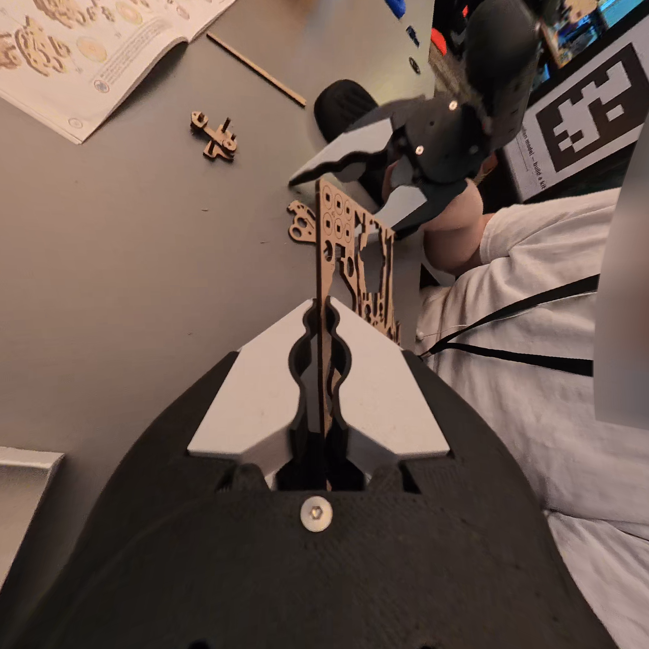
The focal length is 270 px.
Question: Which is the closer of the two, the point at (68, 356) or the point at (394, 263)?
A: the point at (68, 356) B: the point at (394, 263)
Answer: A

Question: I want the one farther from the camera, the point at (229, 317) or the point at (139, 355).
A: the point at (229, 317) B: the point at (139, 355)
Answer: A

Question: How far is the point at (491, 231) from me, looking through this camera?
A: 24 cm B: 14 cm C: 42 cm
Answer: C

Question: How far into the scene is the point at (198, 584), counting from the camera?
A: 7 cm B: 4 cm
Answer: B

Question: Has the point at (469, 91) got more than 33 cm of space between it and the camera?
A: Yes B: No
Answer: B

